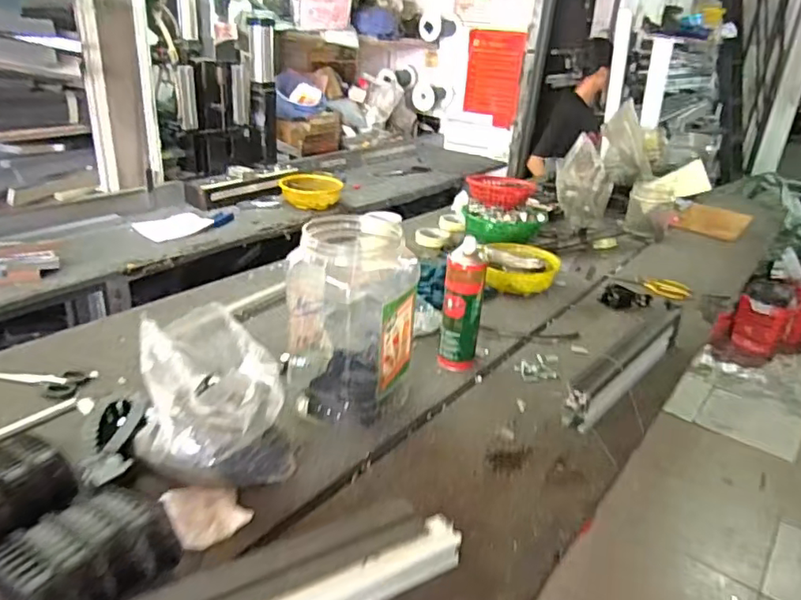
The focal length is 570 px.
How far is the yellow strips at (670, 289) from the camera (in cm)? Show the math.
Edges: (642, 282), (691, 294)
Physical size ≈ 12.7 cm
Apparent size = √((691 − 642)² + (294 − 282)²) = 50 px
Distance = focal length × physical size ÷ apparent size = 570 × 12.7 ÷ 50 = 144.8 cm
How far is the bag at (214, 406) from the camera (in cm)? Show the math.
Edges: (214, 303), (214, 486)
Physical size ≈ 22.6 cm
Apparent size = 486 − 303 = 183 px
Distance = focal length × physical size ÷ apparent size = 570 × 22.6 ÷ 183 = 70.4 cm
